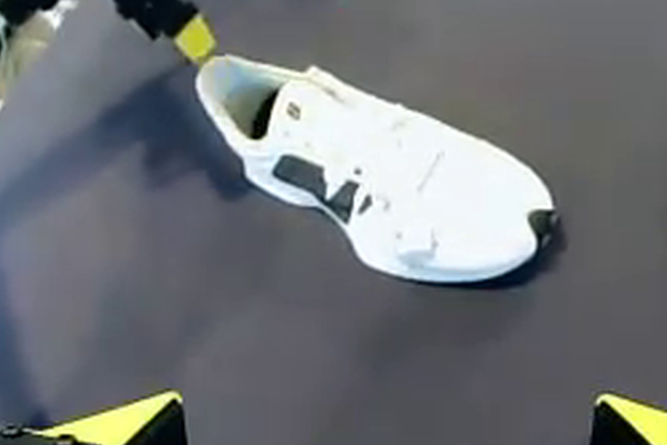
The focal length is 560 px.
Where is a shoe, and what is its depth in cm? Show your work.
Location: (395, 172)
Opposite edges: (342, 230), (397, 105)
Apparent size = √((397 - 342)² + (230 - 105)²) = 137 px
Physical size ≈ 9.8 cm
Depth = focal length · physical size / apparent size = 560 · 9.8 / 137 = 40.1 cm
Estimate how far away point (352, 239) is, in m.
0.446
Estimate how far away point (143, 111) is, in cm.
63.0
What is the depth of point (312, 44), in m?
0.570
